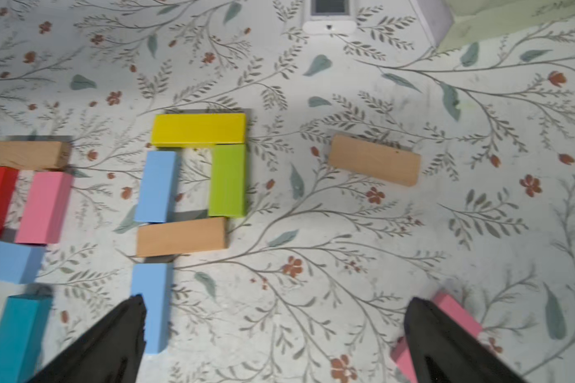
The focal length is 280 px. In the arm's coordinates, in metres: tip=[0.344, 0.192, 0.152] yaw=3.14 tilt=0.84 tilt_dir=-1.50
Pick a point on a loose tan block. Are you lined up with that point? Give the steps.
Loose tan block: pixel (374, 160)
Going straight down, the gripper lands at: (295, 290)
Error right in the image ≈ 0.070 m
Error up in the image ≈ 0.097 m
Image right, in the arm's axes = (cos(yaw), sin(yaw)) = (cos(3.14), sin(3.14)) = (-1.000, 0.002)
Image up, in the arm's axes = (-sin(yaw), cos(yaw)) = (-0.002, -1.000)
Move = error right · image right + error up · image up = 0.070 · (-1.000, 0.002) + 0.097 · (-0.002, -1.000) = (-0.070, -0.097) m
Goal = tip + move = (0.344, 0.192) + (-0.070, -0.097) = (0.274, 0.095) m
Length of the move = √((-0.070)² + (-0.097)²) = 0.120 m
Lined up (within 0.02 m)? 0.120 ≥ 0.02, so no
